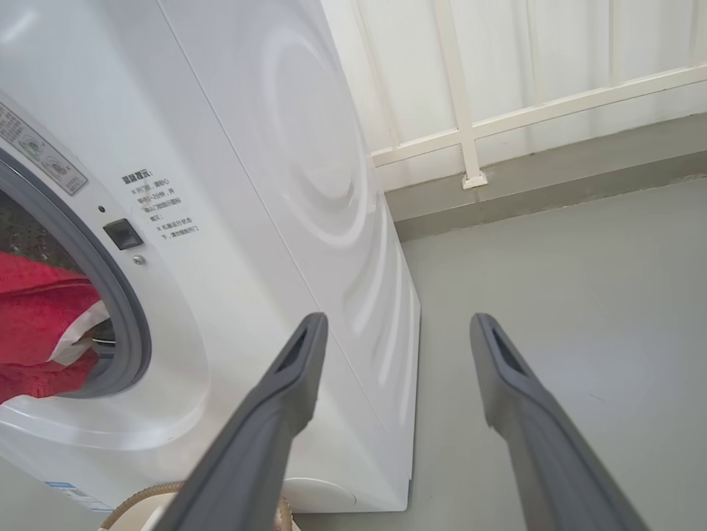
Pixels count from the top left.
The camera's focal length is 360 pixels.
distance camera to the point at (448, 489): 50cm
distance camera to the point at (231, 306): 30cm
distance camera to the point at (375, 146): 125cm
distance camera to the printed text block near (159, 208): 26cm
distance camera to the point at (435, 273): 99cm
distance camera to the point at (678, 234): 78cm
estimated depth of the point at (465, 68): 110cm
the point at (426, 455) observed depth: 56cm
